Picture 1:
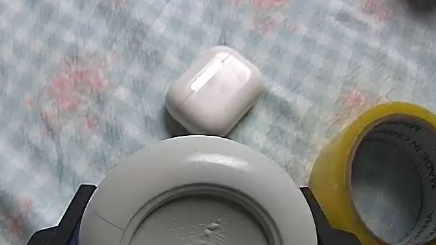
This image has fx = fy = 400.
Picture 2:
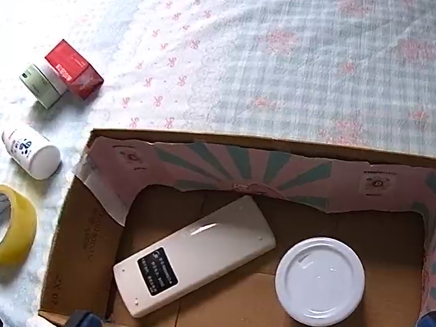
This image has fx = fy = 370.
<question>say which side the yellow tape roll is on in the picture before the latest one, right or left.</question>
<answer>right</answer>
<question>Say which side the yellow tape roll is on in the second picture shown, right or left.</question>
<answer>left</answer>
